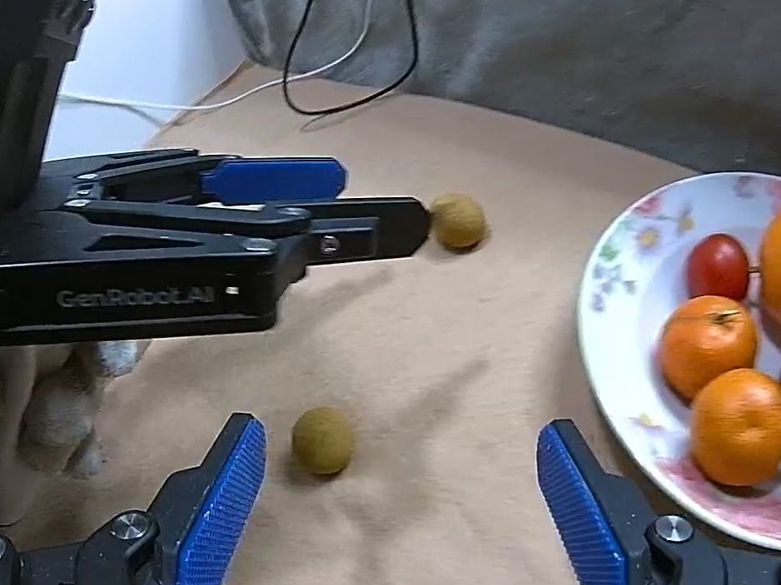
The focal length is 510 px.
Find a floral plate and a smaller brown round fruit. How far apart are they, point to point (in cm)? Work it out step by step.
Floral plate: at (632, 292), depth ≈ 19.6 cm
Smaller brown round fruit: at (321, 435), depth ≈ 19.0 cm
Offset across the image ≈ 13.7 cm
Depth offset = 19.6 − 19.0 = 0.6 cm
Total distance = √(offset across the image² + depth offset²) = √(13.7² + 0.6²) = 13.7 cm
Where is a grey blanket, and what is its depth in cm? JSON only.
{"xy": [701, 3], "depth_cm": 18.6}
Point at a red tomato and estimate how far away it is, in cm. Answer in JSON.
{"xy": [719, 266], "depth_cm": 18.2}
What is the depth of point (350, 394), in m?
0.220
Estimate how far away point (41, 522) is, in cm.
20.3
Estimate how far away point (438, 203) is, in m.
0.253
